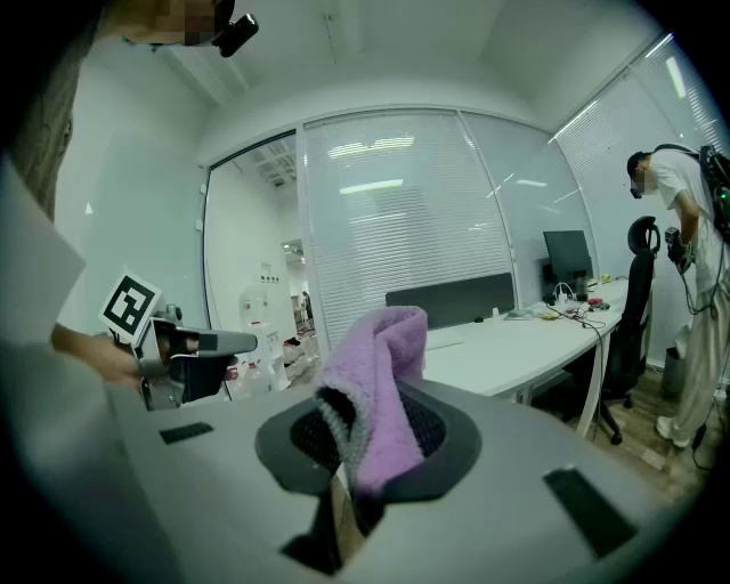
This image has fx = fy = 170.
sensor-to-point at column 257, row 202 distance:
229 centimetres
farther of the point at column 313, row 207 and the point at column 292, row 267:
the point at column 292, row 267
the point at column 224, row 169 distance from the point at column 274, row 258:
154 centimetres
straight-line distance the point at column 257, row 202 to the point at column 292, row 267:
134 centimetres
